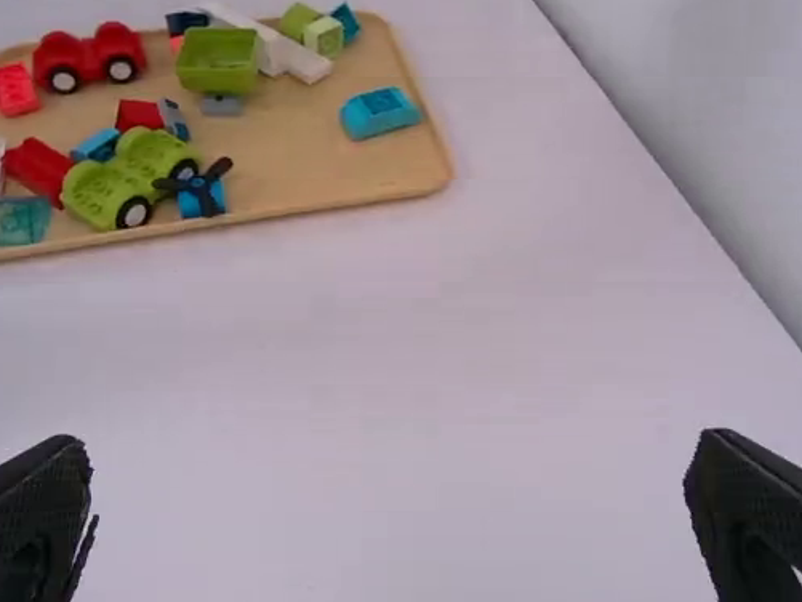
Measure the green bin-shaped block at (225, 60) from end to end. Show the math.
Physical size ≈ 7.0 cm
Endpoints: (176, 59), (256, 62)
Apparent size = sqrt((256 - 176)^2 + (62 - 59)^2) = 80 px
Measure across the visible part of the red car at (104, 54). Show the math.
Physical size ≈ 9.2 cm
Endpoints: (34, 67), (143, 48)
Apparent size = sqrt((143 - 34)^2 + (67 - 48)^2) = 111 px
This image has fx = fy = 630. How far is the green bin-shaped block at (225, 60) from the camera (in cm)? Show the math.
Depth = focal length * physical size / apparent size = 630 * 7.0 / 80 = 55.1 cm
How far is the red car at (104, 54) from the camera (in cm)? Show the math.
Depth = focal length * physical size / apparent size = 630 * 9.2 / 111 = 52.2 cm
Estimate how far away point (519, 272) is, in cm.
44.9
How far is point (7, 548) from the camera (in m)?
0.07
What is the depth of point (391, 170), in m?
0.51
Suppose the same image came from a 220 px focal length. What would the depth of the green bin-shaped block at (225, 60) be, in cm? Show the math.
Depth = focal length * physical size / apparent size = 220 * 7.0 / 80 = 19.2 cm
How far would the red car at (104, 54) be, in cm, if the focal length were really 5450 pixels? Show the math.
Depth = focal length * physical size / apparent size = 5450 * 9.2 / 111 = 451.7 cm
